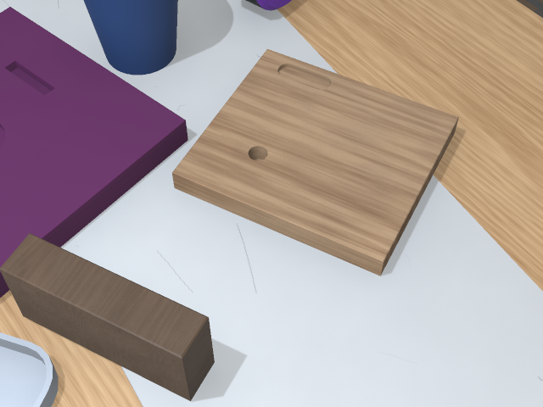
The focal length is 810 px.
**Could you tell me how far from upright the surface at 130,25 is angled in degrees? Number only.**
7

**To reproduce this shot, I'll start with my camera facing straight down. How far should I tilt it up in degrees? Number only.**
37

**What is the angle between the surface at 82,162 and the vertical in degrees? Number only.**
90

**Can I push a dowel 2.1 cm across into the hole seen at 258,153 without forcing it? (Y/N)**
N

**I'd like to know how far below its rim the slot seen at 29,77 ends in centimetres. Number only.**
0.6

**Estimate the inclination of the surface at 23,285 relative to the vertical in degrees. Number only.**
1

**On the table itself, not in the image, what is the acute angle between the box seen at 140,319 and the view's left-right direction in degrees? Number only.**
27

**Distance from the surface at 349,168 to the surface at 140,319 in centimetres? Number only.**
17.4

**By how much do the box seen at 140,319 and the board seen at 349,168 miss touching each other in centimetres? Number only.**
9.4

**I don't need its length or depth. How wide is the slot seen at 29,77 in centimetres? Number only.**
0.9

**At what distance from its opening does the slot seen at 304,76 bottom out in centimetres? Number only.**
0.4

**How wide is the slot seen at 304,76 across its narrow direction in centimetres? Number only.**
1.4

